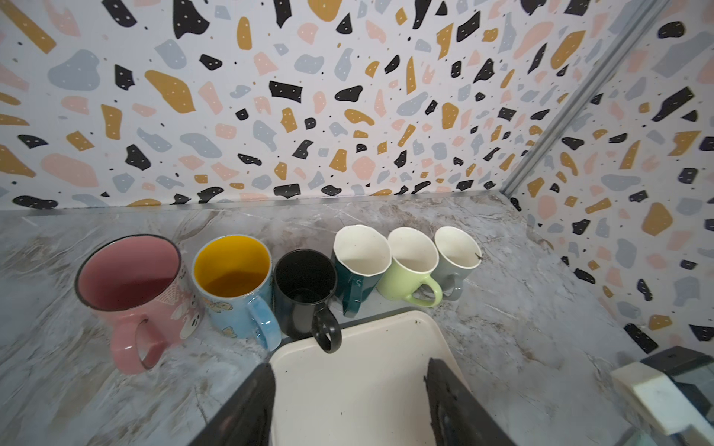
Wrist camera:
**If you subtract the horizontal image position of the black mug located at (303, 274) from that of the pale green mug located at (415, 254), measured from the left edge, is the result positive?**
yes

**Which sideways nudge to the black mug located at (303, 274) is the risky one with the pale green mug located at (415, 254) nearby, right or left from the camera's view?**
right

